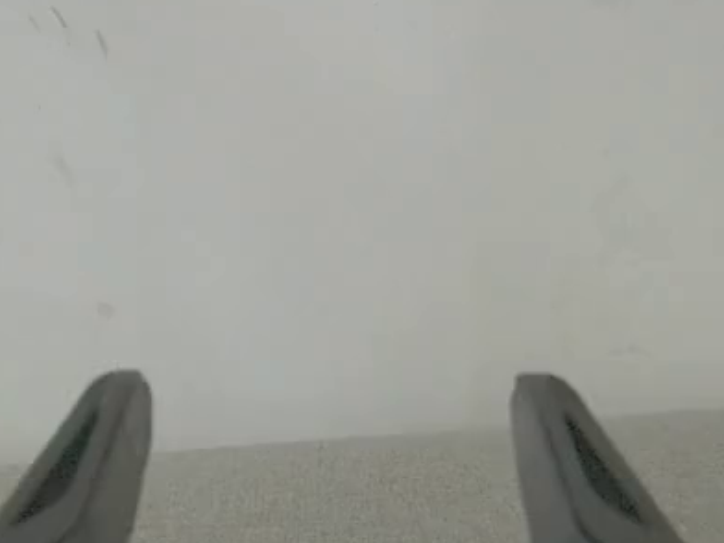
Estimate the camera's range to the spot at pixel (346, 23).
Options: 0.48 meters | 0.31 meters | 0.20 meters
-> 0.48 meters
Next, the distance between the spot at pixel (621, 65) and the spot at pixel (303, 414).
Options: 0.27 meters | 0.17 meters | 0.42 meters
-> 0.27 meters
Camera distance of the spot at pixel (48, 4)?
Options: 0.26 meters | 0.47 meters | 0.85 meters
-> 0.47 meters
From the camera, how far is the spot at pixel (150, 213)?
Options: 1.00 meters | 0.51 meters
-> 0.51 meters
Would you say the spot at pixel (128, 156) or the spot at pixel (241, 514) is farther from the camera?
Options: the spot at pixel (128, 156) | the spot at pixel (241, 514)
-> the spot at pixel (128, 156)
